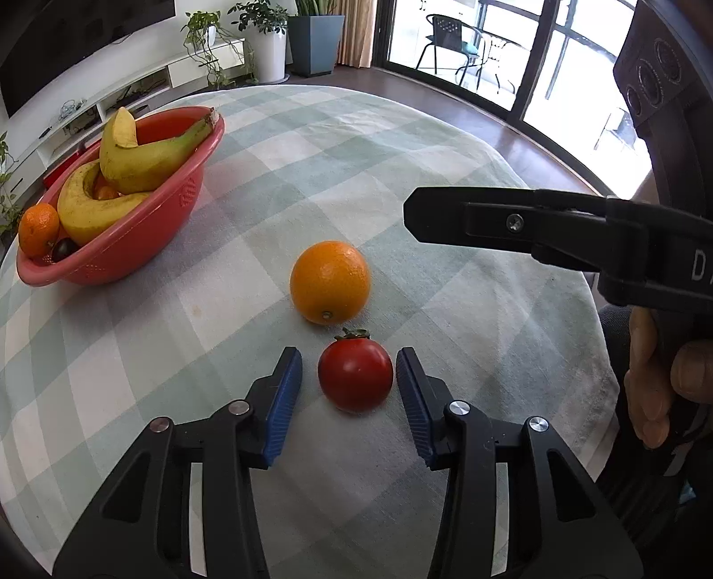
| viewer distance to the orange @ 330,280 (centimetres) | 11.6 |
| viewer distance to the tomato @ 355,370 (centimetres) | 10.4 |
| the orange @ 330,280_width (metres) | 0.036 |
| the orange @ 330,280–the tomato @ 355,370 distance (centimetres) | 3.9 |
